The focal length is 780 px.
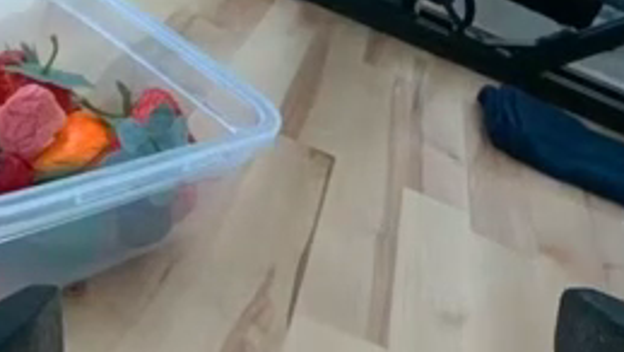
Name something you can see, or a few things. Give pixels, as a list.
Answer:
- tupperware (237,124)

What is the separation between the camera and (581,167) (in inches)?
22.71

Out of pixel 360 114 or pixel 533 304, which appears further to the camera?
pixel 360 114

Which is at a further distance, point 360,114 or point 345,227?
point 360,114

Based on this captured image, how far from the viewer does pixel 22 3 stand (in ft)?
1.25

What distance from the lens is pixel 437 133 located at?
1.853 ft

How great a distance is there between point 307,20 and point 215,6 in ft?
0.28

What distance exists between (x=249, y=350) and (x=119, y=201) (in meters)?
0.09

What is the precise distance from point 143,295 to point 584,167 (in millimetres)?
377

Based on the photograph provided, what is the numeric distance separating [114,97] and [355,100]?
0.730 feet

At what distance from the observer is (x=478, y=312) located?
398mm

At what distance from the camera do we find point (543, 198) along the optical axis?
0.54 metres

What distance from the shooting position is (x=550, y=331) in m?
0.41

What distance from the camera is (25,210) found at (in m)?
0.22

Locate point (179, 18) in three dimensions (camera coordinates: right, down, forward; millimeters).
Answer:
(-98, -116, 567)

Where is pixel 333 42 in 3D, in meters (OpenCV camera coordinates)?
(0.016, -0.109, 0.644)

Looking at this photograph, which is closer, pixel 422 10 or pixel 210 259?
pixel 210 259

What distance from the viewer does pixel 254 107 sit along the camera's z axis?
0.33 m
